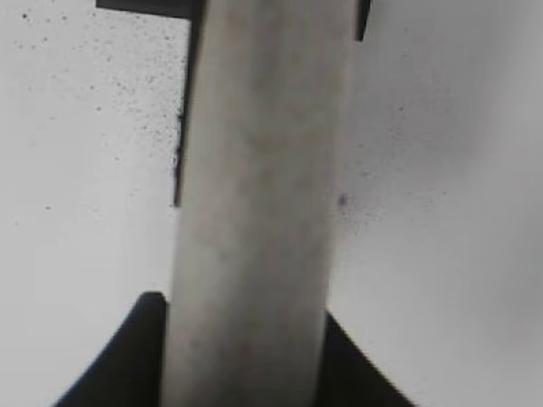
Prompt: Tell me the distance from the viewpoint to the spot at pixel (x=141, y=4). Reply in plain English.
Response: Around 19.2 centimetres.

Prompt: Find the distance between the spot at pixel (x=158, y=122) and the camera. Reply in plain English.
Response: Roughly 21.3 centimetres from the viewpoint.

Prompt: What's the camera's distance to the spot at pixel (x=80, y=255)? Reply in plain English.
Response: I'd say 23.7 centimetres.

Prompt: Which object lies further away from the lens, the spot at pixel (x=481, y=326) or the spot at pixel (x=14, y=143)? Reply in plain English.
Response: Probably the spot at pixel (x=481, y=326).

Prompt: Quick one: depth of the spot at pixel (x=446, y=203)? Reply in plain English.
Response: Looks like 23.5 centimetres.

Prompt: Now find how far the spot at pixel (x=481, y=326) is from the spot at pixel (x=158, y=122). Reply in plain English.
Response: Straight line: 14.7 centimetres.

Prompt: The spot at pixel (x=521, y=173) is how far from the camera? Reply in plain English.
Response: Roughly 23.1 centimetres from the viewpoint.

